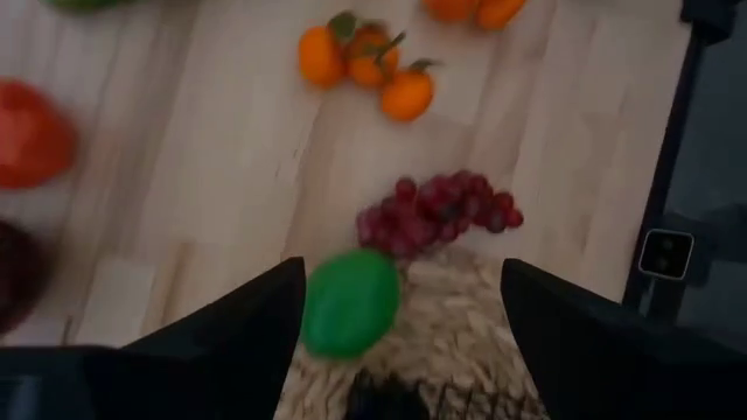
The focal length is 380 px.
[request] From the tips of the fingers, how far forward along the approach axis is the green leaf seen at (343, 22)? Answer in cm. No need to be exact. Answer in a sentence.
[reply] The gripper's remaining advance to be level with the green leaf seen at (343, 22) is 22 centimetres.
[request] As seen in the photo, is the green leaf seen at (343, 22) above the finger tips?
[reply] Yes.
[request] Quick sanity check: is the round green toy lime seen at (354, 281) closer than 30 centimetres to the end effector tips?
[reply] Yes.
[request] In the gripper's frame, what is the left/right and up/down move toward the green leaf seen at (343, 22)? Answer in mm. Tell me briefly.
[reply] You'd move 35 millimetres to the left and 94 millimetres up.
